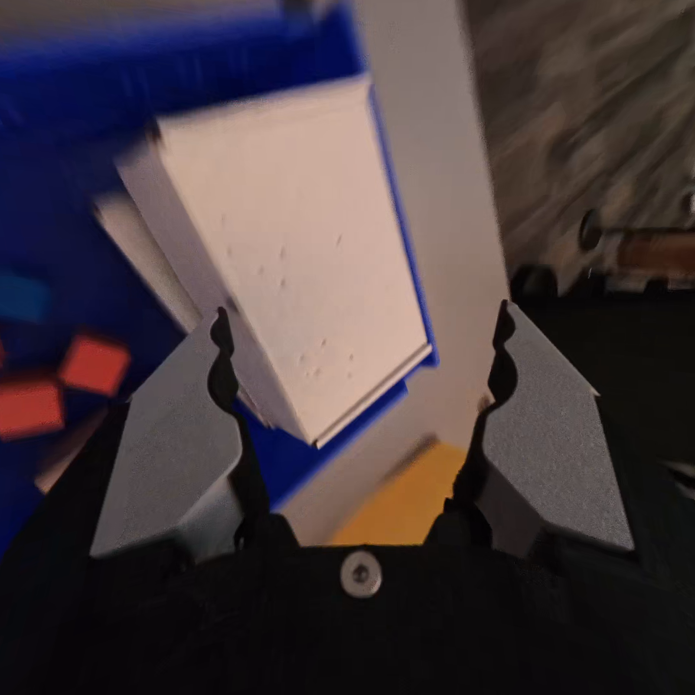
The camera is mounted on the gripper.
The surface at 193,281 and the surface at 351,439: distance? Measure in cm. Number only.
13.1
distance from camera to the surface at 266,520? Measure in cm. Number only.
6.4
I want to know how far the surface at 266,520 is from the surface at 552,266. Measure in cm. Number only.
217.0
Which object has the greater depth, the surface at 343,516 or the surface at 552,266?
surface at 552,266
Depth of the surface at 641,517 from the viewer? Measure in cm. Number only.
6.0
